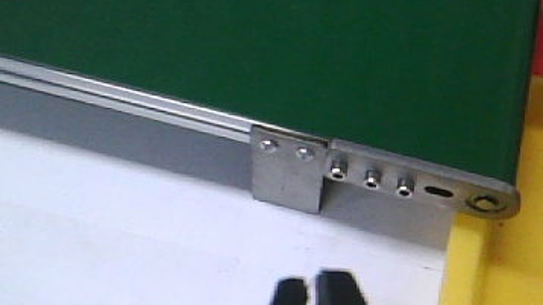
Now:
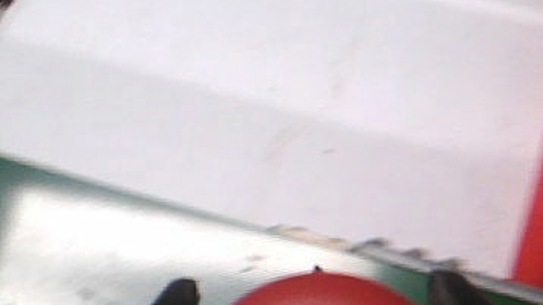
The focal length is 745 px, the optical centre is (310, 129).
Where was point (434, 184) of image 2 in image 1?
out of view
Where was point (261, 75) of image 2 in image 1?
out of view
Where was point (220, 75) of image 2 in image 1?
out of view
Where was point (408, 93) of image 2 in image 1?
out of view
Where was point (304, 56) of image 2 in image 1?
out of view
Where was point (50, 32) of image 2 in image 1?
out of view
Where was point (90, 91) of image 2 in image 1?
out of view
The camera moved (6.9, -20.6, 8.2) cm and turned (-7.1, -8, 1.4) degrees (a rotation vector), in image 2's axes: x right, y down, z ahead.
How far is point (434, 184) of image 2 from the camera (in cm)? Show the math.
In image 1: out of view, so can't triangulate
Depth ≈ 34.0 cm
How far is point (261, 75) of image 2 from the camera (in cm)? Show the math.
In image 1: out of view, so can't triangulate
Depth ≈ 37.1 cm
